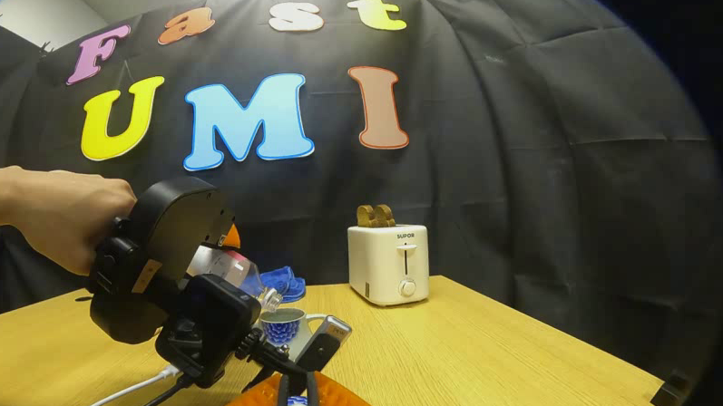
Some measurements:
- Check which of the surface at column 153, row 371 and the surface at column 439, row 76 is farther from the camera.
(A) the surface at column 153, row 371
(B) the surface at column 439, row 76
- B
- Check which of the surface at column 101, row 377 and the surface at column 412, row 72 is farther from the camera.
(A) the surface at column 412, row 72
(B) the surface at column 101, row 377
- A
- Along the viewing direction, how far away is the surface at column 118, row 144?
(A) 0.620 m
(B) 1.234 m
(C) 0.311 m
- A
- Please tell me the depth of the surface at column 458, row 236 as seen from the camera.
(A) 0.805 m
(B) 0.496 m
(C) 2.125 m
(D) 1.308 m
- A
- need distance the surface at column 118, row 144 to the surface at column 458, row 236
(A) 1.601 m
(B) 0.439 m
(C) 1.040 m
(D) 0.675 m
- C
